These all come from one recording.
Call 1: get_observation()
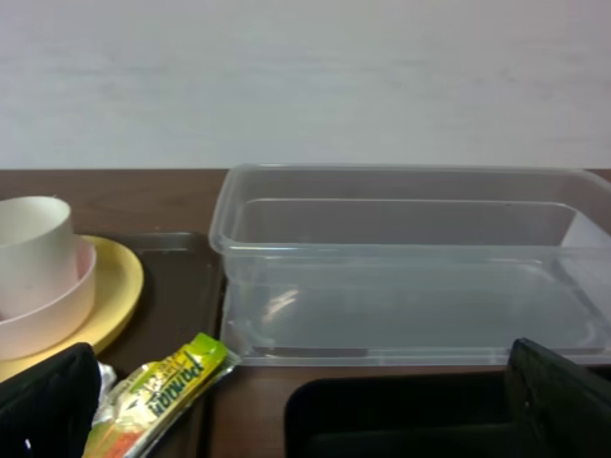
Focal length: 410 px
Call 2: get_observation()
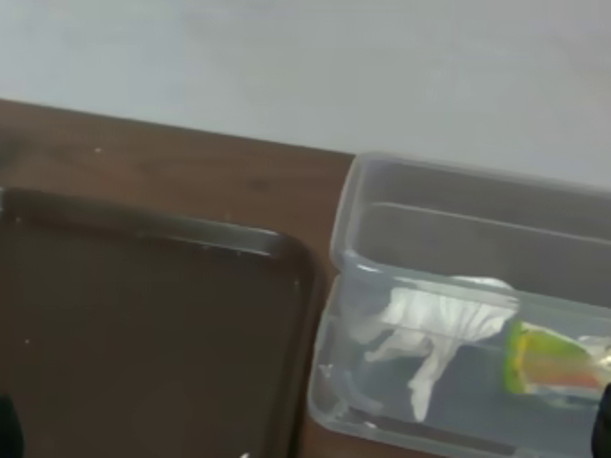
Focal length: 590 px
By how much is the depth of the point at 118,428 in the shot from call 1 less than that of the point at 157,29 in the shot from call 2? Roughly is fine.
36 centimeters

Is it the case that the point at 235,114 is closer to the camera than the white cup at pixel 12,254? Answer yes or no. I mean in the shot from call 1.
No

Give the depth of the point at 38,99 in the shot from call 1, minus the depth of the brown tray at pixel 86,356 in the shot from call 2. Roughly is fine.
22 centimeters

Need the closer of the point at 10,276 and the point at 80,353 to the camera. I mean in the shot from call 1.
The point at 80,353

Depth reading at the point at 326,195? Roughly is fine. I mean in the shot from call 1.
36 centimeters

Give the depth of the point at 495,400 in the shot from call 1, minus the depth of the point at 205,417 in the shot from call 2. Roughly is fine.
-5 centimeters

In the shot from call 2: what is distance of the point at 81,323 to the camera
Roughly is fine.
35 centimeters

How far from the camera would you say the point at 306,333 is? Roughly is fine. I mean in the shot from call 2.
36 centimeters

